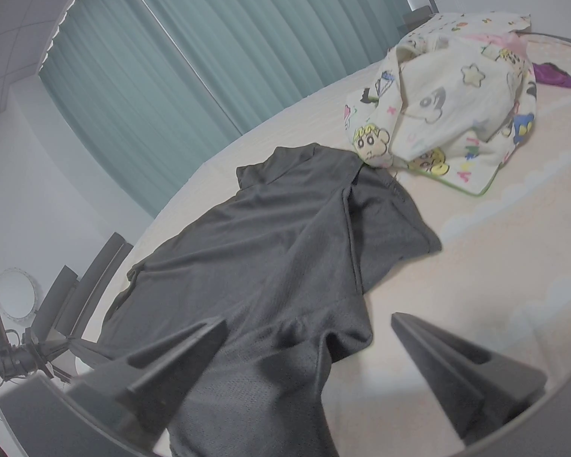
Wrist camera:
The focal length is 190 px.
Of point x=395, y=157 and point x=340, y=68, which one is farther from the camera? Point x=340, y=68
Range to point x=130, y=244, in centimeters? 194.2 cm
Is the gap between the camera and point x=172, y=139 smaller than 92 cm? No
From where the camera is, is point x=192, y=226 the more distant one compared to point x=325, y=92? No
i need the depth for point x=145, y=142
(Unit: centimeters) 164.3 cm
